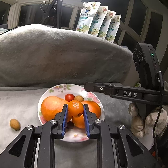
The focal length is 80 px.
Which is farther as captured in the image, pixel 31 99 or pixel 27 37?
pixel 31 99

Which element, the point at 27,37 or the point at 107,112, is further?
the point at 107,112

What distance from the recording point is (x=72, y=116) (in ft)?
0.537

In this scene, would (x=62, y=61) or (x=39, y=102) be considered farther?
(x=62, y=61)

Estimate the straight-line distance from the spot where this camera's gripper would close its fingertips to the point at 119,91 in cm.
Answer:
7.4

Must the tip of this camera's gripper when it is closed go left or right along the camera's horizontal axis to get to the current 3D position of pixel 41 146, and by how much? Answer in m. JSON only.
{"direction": "left", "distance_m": 0.017}

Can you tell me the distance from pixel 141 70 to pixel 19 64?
0.977 ft

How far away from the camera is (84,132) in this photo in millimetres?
164

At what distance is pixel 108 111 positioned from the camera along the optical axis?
0.839 ft

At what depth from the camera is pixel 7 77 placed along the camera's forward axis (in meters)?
0.164

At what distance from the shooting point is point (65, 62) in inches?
9.05

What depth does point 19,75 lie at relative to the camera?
18.0cm

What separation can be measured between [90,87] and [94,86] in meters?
0.012

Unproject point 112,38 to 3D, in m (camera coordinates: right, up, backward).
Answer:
(0.190, 0.295, -0.429)

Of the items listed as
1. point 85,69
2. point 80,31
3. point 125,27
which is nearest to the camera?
point 85,69

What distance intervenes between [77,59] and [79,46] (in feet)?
0.147

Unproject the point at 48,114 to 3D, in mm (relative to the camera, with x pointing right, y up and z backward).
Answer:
(-65, -56, -128)

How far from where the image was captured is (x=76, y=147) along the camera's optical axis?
141 mm

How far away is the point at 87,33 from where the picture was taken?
357 millimetres

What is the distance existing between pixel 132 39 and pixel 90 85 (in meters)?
1.771

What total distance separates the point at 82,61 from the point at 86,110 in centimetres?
19.0

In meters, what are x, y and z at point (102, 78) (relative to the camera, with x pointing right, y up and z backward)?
(0.083, 0.026, -0.359)

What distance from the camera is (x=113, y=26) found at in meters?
0.386

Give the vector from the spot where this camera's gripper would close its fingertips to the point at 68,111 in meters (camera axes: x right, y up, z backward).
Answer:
(-0.009, -0.002, 0.021)

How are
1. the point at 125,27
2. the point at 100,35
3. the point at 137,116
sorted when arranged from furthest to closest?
the point at 125,27
the point at 100,35
the point at 137,116

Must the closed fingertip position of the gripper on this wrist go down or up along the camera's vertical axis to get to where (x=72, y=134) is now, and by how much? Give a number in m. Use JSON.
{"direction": "down", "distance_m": 0.076}

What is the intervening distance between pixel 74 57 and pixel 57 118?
193 millimetres
